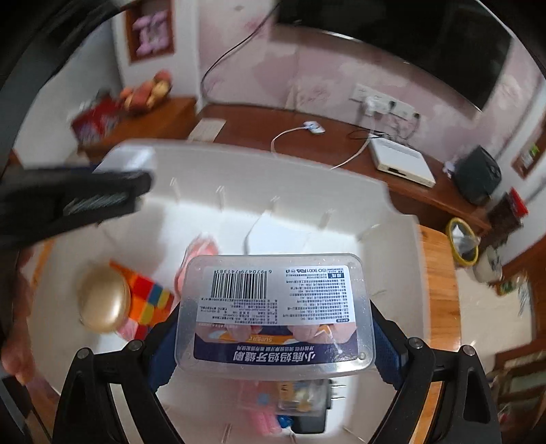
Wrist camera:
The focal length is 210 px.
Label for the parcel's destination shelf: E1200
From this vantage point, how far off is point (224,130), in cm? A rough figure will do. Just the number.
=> 78
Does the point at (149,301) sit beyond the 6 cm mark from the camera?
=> Yes.
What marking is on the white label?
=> It has a black barcode and small printed text.
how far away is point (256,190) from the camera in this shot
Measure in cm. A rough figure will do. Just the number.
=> 20
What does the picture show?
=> A gripper holds a clear, labelled plastic package over a white bin of assorted items, with a wooden desk and a dark screen behind.
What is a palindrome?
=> It is a word or phrase that reads the same forwards and backwards.
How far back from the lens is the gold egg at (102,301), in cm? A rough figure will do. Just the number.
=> 11
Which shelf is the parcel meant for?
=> E1200
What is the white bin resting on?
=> A wooden surface
